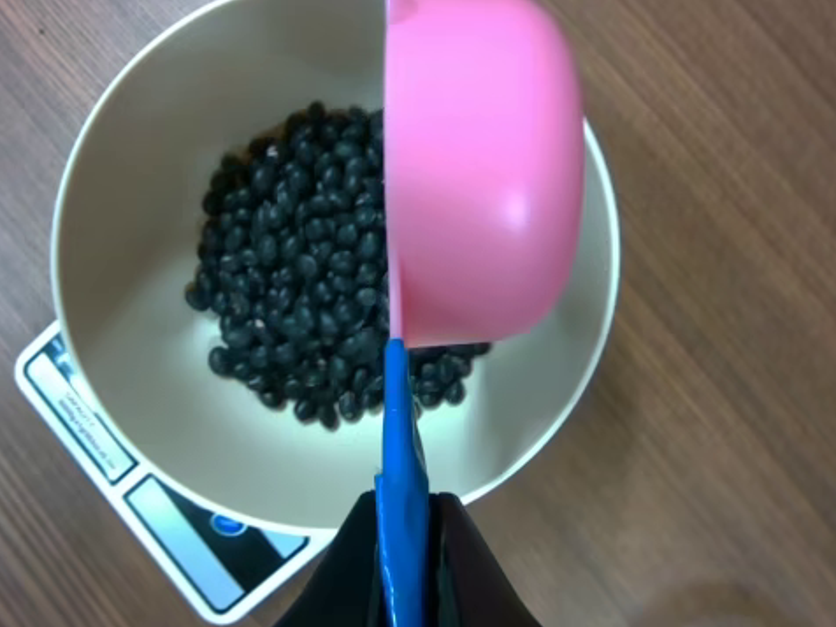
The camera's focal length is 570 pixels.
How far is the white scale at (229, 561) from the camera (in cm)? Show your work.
Actual span ≈ 14.8 cm
Opposite edges: (16, 380), (279, 586)
Apparent span = √((279 − 16)² + (586 − 380)²) = 334 px
Distance = focal length × actual span ÷ apparent span = 570 × 14.8 ÷ 334 = 25.3 cm
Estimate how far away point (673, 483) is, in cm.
26.2
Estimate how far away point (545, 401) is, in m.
0.175
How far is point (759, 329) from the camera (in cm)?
26.7
